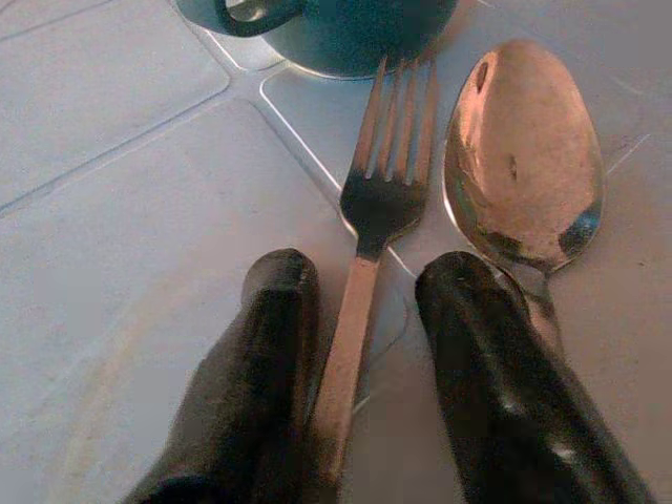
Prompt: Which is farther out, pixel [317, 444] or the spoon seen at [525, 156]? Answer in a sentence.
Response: The spoon seen at [525, 156] is more distant.

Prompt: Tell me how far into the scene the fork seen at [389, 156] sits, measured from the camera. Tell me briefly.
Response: 4.8 inches from the camera.

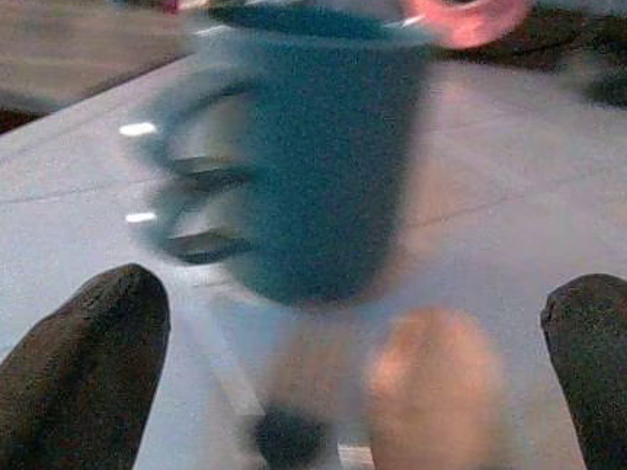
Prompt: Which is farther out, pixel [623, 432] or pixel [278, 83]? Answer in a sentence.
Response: Pixel [278, 83] is more distant.

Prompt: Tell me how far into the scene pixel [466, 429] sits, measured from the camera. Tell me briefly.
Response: 5.7 inches from the camera.

